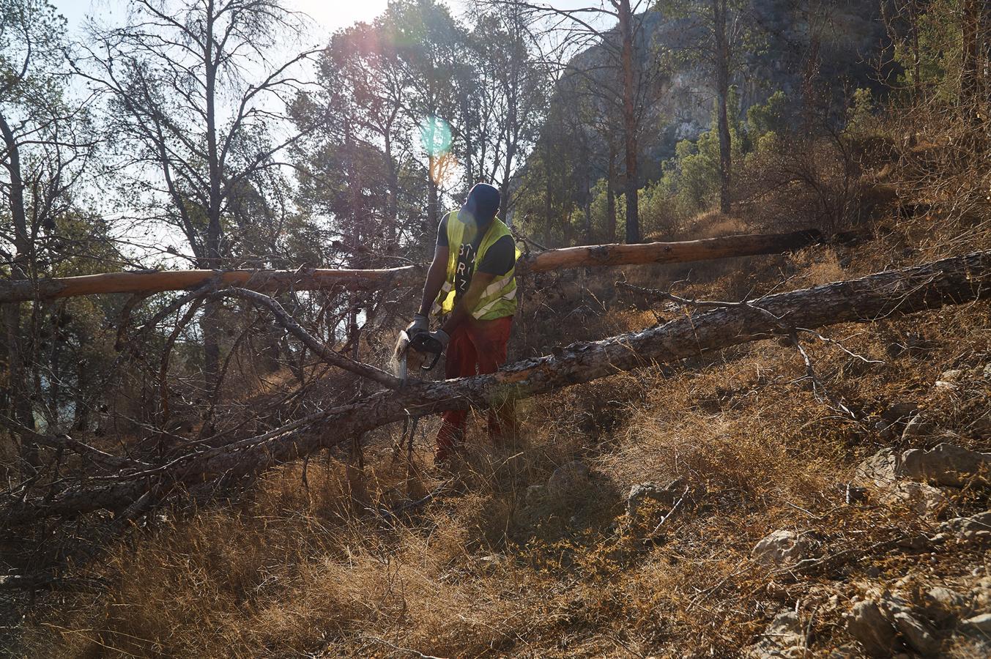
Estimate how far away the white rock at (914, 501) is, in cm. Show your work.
Endpoints: (886, 487), (946, 508)
Actual size ≈ 23.3 cm
Size in pixels = sqrt((946 - 886)^2 + (508 - 487)^2) = 64 px
Focal length ≈ 530 px
Depth = focal length * actual size / size in pixels = 530 * 23.3 / 64 = 193.0 cm
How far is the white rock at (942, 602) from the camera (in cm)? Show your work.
Endpoints: (924, 604), (966, 604)
Actual size ≈ 11.5 cm
Size in pixels = 966 - 924 = 42 px
Depth = focal length * actual size / size in pixels = 530 * 11.5 / 42 = 145.1 cm
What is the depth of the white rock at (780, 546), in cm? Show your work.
Endpoints: (754, 561), (804, 536)
Actual size ≈ 20.6 cm
Size in pixels = sqrt((804 - 754)^2 + (561 - 536)^2) = 56 px
Depth = focal length * actual size / size in pixels = 530 * 20.6 / 56 = 195.0 cm
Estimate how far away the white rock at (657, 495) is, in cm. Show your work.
Endpoints: (625, 502), (686, 485)
Actual size ≈ 33.0 cm
Size in pixels = sqrt((686 - 625)^2 + (502 - 485)^2) = 63 px
Depth = focal length * actual size / size in pixels = 530 * 33.0 / 63 = 277.6 cm
